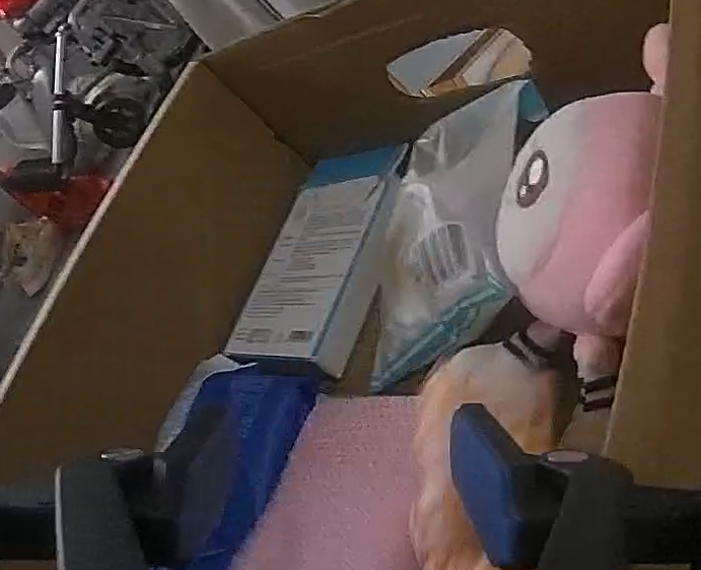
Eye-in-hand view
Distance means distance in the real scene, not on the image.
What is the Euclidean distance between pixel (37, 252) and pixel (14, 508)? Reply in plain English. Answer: Estimated: 251.0 cm.
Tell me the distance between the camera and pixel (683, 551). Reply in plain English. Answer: 8.4 cm from the camera.
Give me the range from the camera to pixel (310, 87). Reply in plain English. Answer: Roughly 39.4 cm.
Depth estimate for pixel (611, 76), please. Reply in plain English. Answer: Depth: 31.9 cm.
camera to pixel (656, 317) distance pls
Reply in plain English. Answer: 14.9 cm or so.
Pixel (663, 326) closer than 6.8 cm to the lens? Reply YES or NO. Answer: NO.
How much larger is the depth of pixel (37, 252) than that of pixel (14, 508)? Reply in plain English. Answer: 229.6 cm, approximately.
